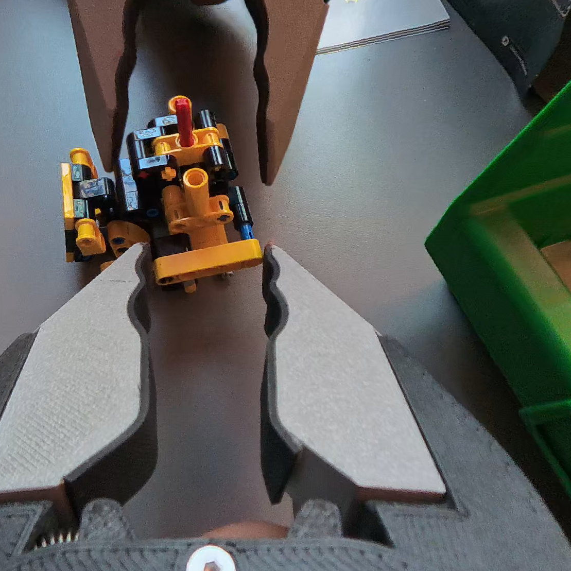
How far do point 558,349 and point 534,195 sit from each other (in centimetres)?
5.0

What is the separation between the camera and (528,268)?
0.135 meters

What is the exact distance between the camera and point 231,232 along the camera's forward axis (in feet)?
0.601

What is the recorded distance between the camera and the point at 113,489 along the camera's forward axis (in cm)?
6.4

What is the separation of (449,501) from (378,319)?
0.371ft

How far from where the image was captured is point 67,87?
208 millimetres

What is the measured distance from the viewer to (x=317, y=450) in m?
0.071

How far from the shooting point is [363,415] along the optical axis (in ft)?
0.258

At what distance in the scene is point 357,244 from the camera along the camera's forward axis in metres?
0.192

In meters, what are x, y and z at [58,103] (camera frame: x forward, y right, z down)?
(0.203, -0.122, -0.098)

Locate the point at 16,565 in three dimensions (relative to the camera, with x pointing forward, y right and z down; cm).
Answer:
(4.5, -3.3, 3.4)

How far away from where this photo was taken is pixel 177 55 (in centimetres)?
22.6

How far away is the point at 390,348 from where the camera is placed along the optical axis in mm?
97

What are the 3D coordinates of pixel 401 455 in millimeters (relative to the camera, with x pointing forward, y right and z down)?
(73, 18, 28)
